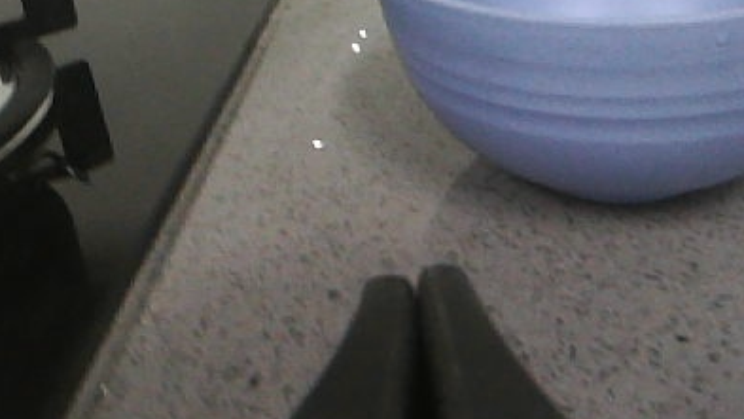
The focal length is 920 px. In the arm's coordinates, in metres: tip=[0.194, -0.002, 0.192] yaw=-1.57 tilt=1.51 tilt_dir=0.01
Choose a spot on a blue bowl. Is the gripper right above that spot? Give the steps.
Blue bowl: at (640, 23)
Spot straight below the gripper: below the image
Error right in the image ≈ 0.050 m
Error up in the image ≈ 0.098 m
Image right, in the arm's axes = (cos(yaw), sin(yaw)) = (cos(-1.57), sin(-1.57)) = (0.001, -1.000)
Image up, in the arm's axes = (-sin(yaw), cos(yaw)) = (1.000, 0.001)
Move = error right * image right + error up * image up = 0.050 * (0.001, -1.000) + 0.098 * (1.000, 0.001) = (0.098, -0.050) m
Goal = tip + move = (0.194, -0.002) + (0.098, -0.050) = (0.292, -0.052) m
Length of the move = sqrt(0.098^2 + (-0.050)^2) = 0.110 m
Lined up (within 0.02 m)? 0.110 >= 0.02, so no
